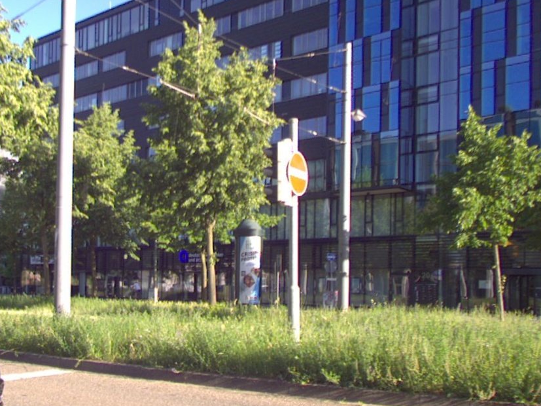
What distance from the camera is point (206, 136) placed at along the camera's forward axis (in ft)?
77.9

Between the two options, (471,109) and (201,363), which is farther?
(471,109)

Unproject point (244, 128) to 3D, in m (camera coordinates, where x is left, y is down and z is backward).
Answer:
(0.97, -2.52, -23.58)

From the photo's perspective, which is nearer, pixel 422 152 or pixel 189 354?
pixel 189 354

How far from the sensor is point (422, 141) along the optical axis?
47388 millimetres

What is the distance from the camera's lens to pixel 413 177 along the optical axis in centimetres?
4701

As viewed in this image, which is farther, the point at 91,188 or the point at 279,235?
the point at 279,235

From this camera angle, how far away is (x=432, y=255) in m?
45.3

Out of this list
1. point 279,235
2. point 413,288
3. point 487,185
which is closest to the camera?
point 487,185

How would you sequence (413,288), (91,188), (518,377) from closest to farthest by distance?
(518,377)
(91,188)
(413,288)

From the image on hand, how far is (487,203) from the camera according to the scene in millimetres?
18310

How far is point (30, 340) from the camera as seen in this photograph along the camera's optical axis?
10.8 m

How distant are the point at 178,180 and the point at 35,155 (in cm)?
822

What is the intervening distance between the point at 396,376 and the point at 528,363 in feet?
4.37

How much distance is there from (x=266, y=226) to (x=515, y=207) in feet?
73.1

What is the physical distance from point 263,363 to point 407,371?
181 centimetres

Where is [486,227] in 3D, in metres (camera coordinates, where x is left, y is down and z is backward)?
(-5.39, 0.66, -18.19)

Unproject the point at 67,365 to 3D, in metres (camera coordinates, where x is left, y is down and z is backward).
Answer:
(3.17, 2.48, -9.75)

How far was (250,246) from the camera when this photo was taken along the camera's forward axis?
113ft

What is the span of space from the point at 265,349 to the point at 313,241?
42265 millimetres

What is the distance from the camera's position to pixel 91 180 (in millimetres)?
29129

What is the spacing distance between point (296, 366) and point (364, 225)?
135ft

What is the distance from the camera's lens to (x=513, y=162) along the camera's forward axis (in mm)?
18330
